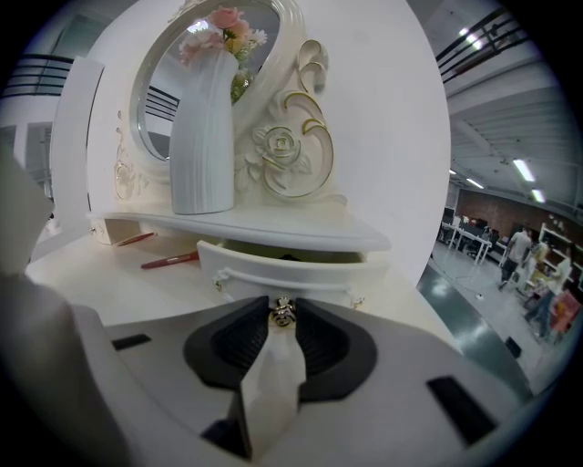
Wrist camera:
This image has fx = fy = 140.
In this picture, how far from the camera is the part-open drawer at pixel (255, 267)? In cm, please.
10.9cm

In this picture, how far from the camera is the surface at (239, 150)? In cm, please.
21.5cm

Which sits closer to the camera, the surface at (259, 198) or the surface at (193, 129), in this frame?
the surface at (193, 129)

What is the depth value of the surface at (254, 316)? In cm, please.
8.3cm

Is the surface at (303, 114) nearer the camera than the surface at (356, 264) is? Answer yes or no.
no

Say the depth of the surface at (288, 302). In cm, please.
10.6cm

Please compute the straight-line distance between the part-open drawer at pixel (255, 267) and the surface at (239, 150). In cm, please.
21.2cm

